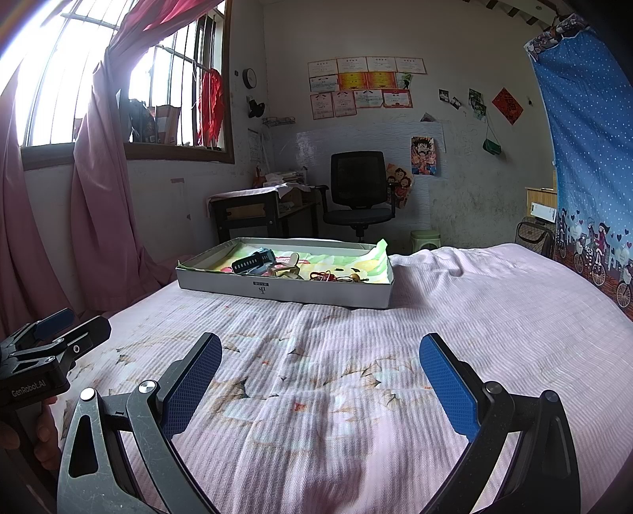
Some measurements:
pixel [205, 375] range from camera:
8.9 centimetres
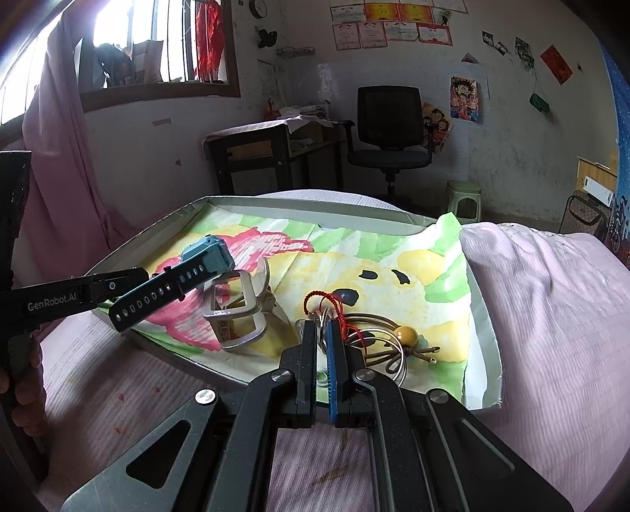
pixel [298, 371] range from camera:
8.4 centimetres
